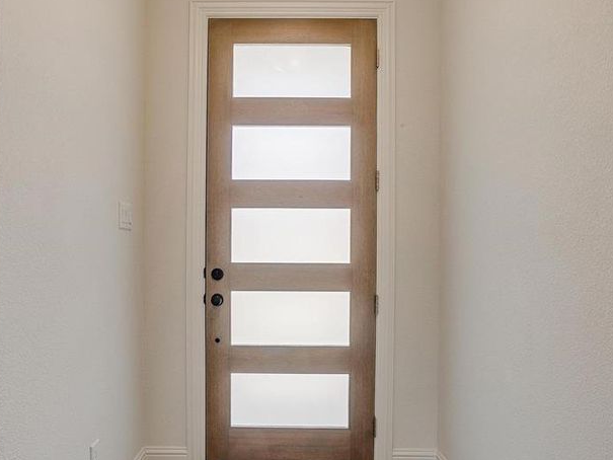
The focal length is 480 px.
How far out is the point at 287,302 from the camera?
2522 millimetres

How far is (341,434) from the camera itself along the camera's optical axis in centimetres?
248

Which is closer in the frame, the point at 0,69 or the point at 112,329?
the point at 0,69

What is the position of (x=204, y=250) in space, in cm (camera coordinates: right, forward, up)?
(-54, 248, -11)

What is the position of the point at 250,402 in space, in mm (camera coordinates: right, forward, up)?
(-297, 2490, -919)

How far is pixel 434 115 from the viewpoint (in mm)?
2543

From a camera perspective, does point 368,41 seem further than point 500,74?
Yes

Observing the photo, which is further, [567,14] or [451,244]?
[451,244]

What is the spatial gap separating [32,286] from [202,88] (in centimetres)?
151

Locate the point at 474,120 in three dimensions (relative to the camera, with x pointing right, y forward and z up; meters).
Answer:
(0.72, 2.08, 0.47)

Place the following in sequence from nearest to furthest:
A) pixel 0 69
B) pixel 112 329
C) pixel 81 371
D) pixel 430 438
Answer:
1. pixel 0 69
2. pixel 81 371
3. pixel 112 329
4. pixel 430 438

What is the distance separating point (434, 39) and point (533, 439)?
198 centimetres

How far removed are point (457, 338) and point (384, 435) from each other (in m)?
0.67

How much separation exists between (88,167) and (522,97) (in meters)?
1.56

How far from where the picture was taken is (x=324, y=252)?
2.54 m

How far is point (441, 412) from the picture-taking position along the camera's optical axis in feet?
7.94

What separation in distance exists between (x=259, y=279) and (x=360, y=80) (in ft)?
3.87

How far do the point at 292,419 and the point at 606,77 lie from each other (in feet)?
6.76

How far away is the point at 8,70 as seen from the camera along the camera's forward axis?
4.03 ft

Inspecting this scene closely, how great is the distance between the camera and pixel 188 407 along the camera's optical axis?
7.97 feet

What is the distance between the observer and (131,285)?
88.1 inches

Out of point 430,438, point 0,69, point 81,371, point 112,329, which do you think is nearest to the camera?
point 0,69

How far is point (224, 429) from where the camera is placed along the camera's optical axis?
2.46m
